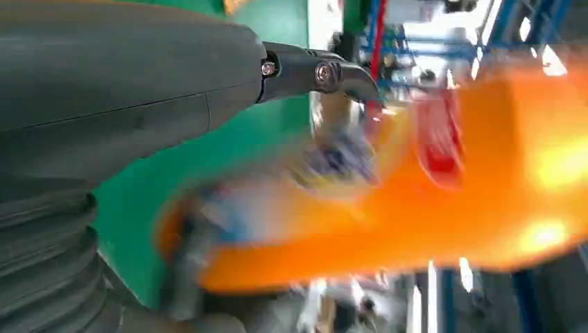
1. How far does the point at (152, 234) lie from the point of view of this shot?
37.4 cm
